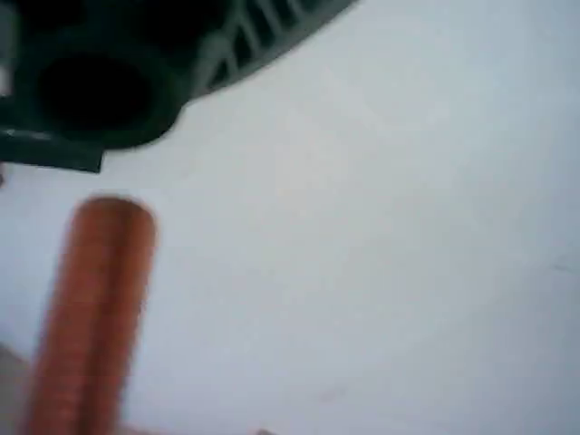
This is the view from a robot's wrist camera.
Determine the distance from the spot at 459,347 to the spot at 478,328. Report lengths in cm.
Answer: 1.7
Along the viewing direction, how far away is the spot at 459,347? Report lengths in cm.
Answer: 22.6
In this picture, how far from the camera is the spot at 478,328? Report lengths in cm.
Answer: 23.2
